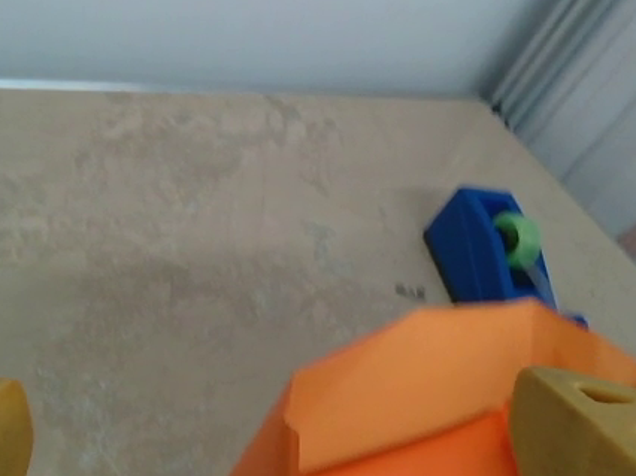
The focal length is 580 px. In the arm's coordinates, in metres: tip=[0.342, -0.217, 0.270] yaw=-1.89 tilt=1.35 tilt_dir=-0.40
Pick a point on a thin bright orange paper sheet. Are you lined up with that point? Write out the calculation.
Thin bright orange paper sheet: pixel (382, 449)
Spot straight below the gripper: below the image
Offset right in the image ≈ 0.078 m
Offset up in the image ≈ 0.048 m
Image right, in the arm's axes = (cos(yaw), sin(yaw)) = (cos(-1.89), sin(-1.89)) = (-0.314, -0.949)
Image up, in the arm's axes = (-sin(yaw), cos(yaw)) = (0.949, -0.314)
Move = offset right × image right + offset up × image up = 0.078 × (-0.314, -0.949) + 0.048 × (0.949, -0.314) = (0.021, -0.089) m
New position = tip + move = (0.342, -0.217) + (0.021, -0.089) = (0.363, -0.306) m
Length of the move = √(0.021² + (-0.089)²) = 0.091 m
Lined up (within 0.02 m)? 0.091 ≥ 0.02, so no
